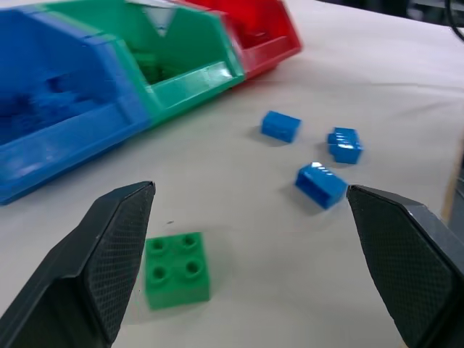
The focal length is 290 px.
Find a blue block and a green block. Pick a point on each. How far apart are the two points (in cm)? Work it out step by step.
Blue block: at (316, 180), depth ≈ 20.3 cm
Green block: at (176, 264), depth ≈ 14.2 cm
Offset in the image plane ≈ 9.6 cm
Depth offset = 20.3 - 14.2 = 6.1 cm
Total distance = √(offset in the image plane² + depth offset²) = √(9.6² + 6.1²) = 11.4 cm
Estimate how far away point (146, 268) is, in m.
0.141
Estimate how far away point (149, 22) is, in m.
0.325
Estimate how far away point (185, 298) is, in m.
0.138
